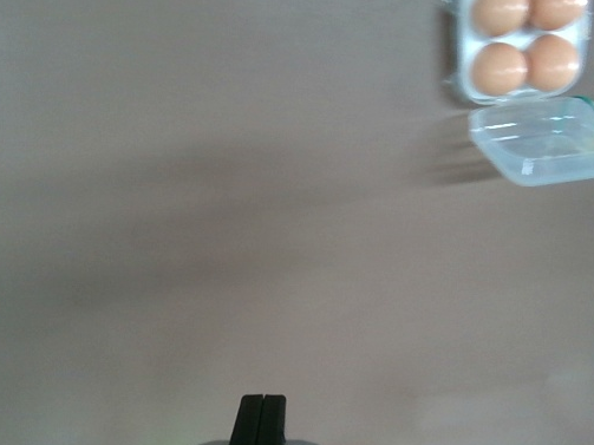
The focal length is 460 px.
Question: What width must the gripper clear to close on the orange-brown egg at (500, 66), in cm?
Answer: 4.5 cm

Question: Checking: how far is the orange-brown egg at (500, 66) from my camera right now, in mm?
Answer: It's roughly 374 mm from the lens.

